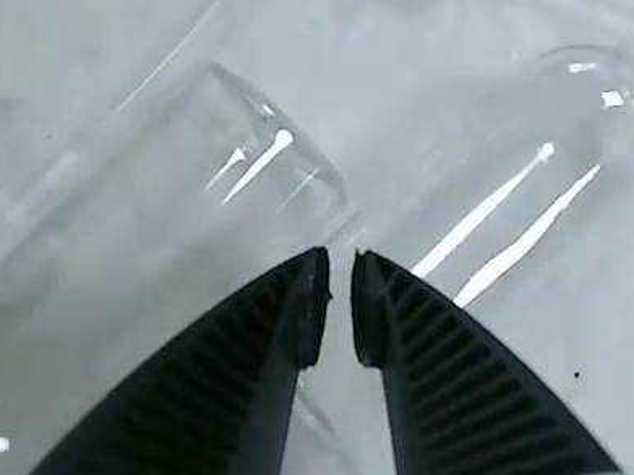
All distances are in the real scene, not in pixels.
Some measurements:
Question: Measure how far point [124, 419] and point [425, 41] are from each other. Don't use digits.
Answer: Fifteen centimetres.

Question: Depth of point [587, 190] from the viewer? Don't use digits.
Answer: Twenty centimetres.

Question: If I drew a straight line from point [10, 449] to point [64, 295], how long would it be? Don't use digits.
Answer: Four centimetres.

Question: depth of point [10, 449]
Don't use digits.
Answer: Eighteen centimetres.

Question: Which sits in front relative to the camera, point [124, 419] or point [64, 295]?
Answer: Point [124, 419].

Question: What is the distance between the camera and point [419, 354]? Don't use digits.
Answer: Eleven centimetres.

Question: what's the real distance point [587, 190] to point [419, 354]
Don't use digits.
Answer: Eleven centimetres.

